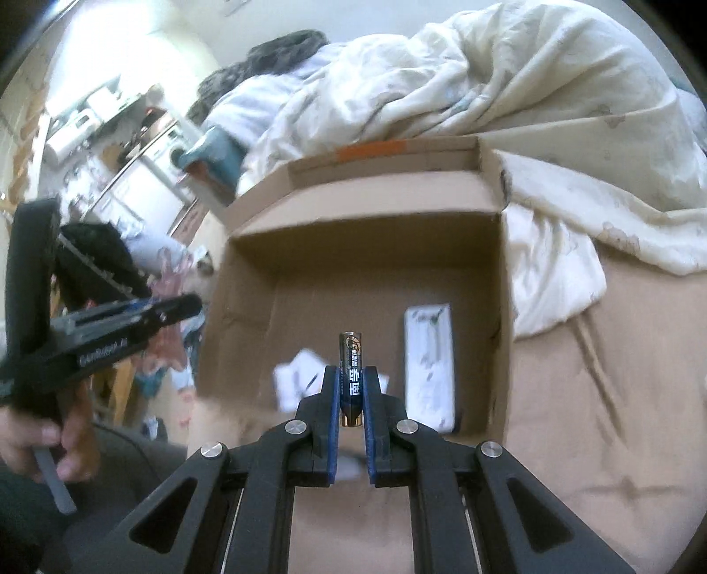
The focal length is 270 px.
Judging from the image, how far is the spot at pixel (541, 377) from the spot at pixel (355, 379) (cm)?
I'd say 21.9 centimeters.

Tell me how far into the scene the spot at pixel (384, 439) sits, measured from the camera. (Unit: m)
0.072 meters, roughly.

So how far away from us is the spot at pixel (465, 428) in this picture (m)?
The spot at pixel (465, 428) sits about 0.224 meters away.

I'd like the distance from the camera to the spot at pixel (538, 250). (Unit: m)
It's 0.250 meters away.

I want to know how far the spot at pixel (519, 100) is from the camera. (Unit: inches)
Roughly 9.0 inches.

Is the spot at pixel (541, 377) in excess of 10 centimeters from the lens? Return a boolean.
True

